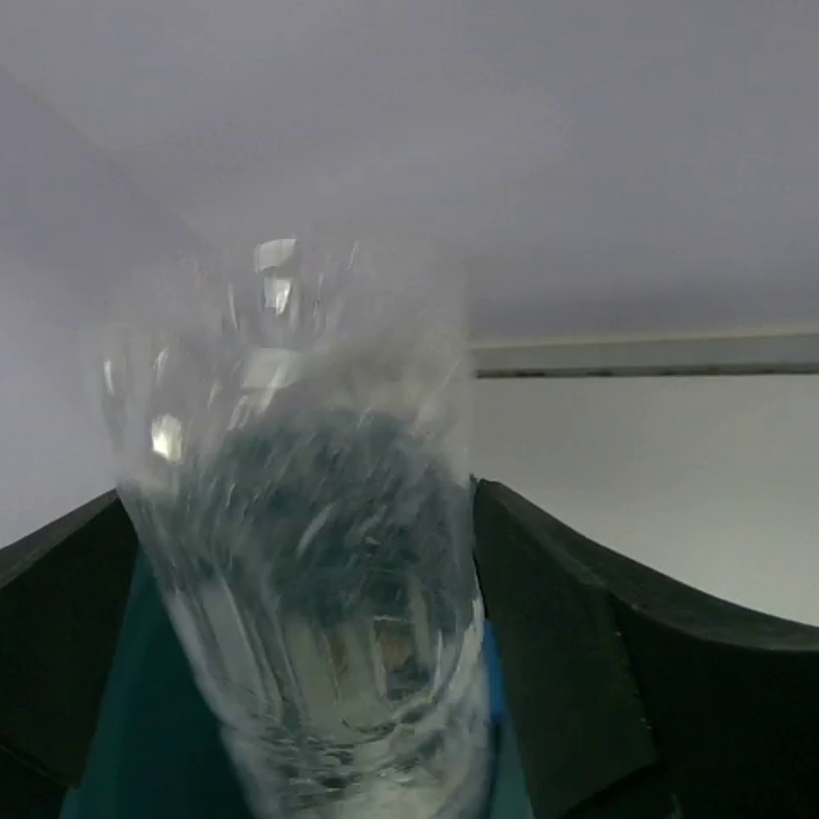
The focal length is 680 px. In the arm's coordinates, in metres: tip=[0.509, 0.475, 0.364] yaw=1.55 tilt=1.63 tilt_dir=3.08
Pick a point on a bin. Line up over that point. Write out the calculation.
Bin: at (113, 751)
Where the gripper would land: (718, 802)
Error right in the picture ≈ -0.184 m
Error up in the picture ≈ 0.005 m
Picture right, in the arm's axes = (cos(yaw), sin(yaw)) = (cos(1.55), sin(1.55)) = (0.021, 1.000)
Picture up, in the arm's axes = (-sin(yaw), cos(yaw)) = (-1.000, 0.021)
Move = error right × picture right + error up × picture up = -0.184 × (0.021, 1.000) + 0.005 × (-1.000, 0.021) = (-0.009, -0.184) m
New position = tip + move = (0.509, 0.475) + (-0.009, -0.184) = (0.500, 0.291) m
Length of the move = √((-0.009)² + (-0.184)²) = 0.184 m
Lined up before moving (within 0.02 m)? 0.184 ≥ 0.02, so no
